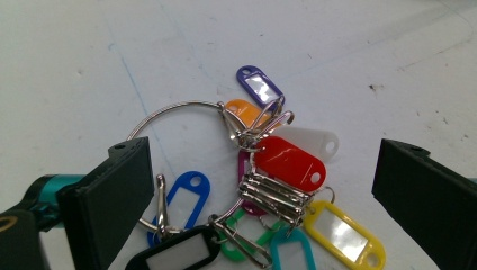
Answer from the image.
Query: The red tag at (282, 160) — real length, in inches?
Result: 1.8
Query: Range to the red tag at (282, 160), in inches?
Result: 5.6
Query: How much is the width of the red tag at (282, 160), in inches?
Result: 0.8
